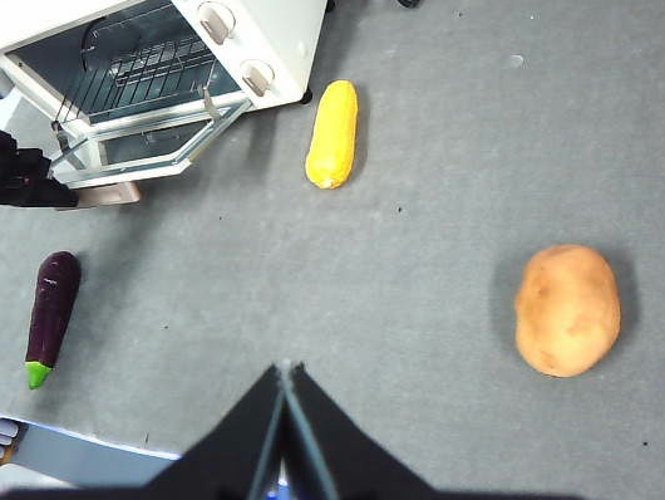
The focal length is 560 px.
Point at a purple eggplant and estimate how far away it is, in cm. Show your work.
Position in the image: (52, 305)
Edges: (39, 386), (63, 251)
Size in the image = √((63 − 39)² + (386 − 251)²) = 137 px
True size ≈ 16.3 cm
Distance from the camera = focal length × true size / size in the image = 560 × 16.3 / 137 = 66.6 cm
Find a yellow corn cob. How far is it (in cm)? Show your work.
Position in the image: (330, 133)
Edges: (313, 129), (356, 139)
Size in the image = √((356 − 313)² + (139 − 129)²) = 44 px
True size ≈ 4.5 cm
Distance from the camera = focal length × true size / size in the image = 560 × 4.5 / 44 = 57.3 cm
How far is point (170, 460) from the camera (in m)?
0.535
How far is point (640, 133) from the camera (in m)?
0.450
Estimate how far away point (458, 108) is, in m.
0.546
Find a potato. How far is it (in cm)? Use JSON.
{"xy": [567, 309], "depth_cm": 36.4}
